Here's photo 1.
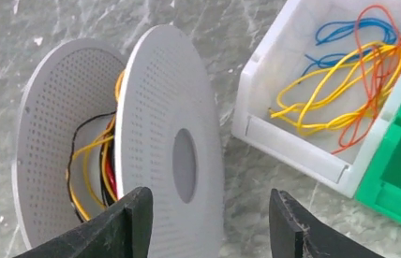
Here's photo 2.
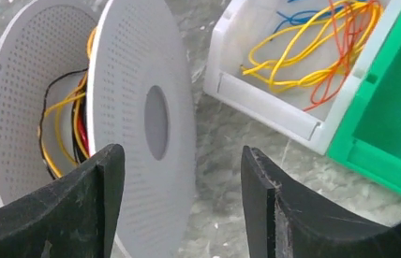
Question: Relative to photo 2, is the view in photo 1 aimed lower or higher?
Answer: Higher

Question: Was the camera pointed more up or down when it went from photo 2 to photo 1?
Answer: Up

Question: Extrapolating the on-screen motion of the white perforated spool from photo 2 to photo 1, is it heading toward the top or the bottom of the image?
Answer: The bottom

